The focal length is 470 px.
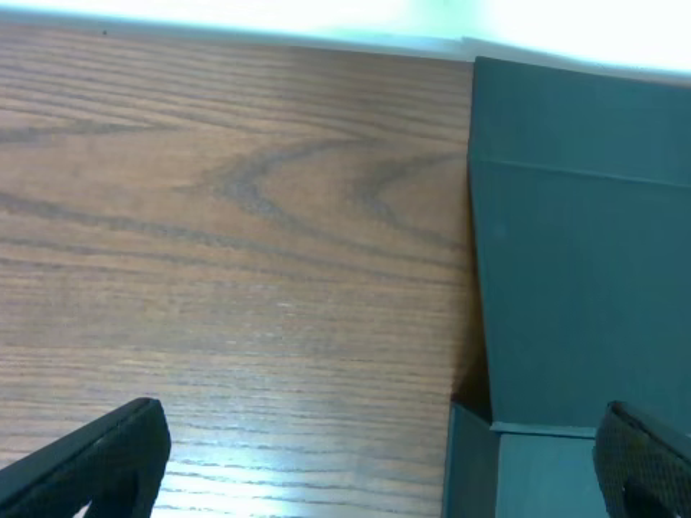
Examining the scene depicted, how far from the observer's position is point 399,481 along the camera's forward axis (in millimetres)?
299

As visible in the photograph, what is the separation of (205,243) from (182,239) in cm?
1.5

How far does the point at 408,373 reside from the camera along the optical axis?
30.7 centimetres

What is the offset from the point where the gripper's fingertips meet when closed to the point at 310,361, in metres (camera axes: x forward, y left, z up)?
(0.210, 0.028, -0.033)

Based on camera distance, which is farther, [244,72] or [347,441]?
[244,72]

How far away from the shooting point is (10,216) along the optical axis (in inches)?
12.14

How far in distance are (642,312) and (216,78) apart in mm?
311

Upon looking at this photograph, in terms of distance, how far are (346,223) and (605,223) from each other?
17.3cm

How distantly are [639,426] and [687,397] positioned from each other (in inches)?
8.32

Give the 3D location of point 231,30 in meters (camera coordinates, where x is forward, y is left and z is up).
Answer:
(0.335, 0.080, 0.161)

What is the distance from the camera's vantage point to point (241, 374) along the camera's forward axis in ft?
0.99

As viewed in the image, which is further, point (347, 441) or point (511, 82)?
point (511, 82)

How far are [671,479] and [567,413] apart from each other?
176 millimetres

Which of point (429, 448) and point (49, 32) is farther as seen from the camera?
point (49, 32)

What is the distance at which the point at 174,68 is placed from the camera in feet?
1.06

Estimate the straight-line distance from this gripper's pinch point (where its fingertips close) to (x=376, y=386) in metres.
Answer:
0.22

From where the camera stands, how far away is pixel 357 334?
1.012 feet

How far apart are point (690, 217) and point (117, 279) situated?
0.39 m

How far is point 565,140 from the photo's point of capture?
325 mm

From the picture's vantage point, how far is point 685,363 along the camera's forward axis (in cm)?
24.7

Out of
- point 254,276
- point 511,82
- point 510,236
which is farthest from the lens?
point 511,82

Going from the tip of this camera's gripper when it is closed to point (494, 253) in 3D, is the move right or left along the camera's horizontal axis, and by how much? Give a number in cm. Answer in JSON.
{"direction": "right", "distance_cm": 8.5}

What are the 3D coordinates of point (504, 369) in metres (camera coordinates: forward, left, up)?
(0.239, -0.083, -0.057)

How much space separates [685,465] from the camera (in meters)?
0.07

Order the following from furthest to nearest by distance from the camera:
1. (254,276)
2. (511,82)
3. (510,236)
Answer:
(511,82) > (254,276) > (510,236)

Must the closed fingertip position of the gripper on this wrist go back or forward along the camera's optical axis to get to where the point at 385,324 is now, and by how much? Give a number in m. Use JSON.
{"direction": "forward", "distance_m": 0.215}

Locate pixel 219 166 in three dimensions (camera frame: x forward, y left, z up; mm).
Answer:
(317, 83, 62)
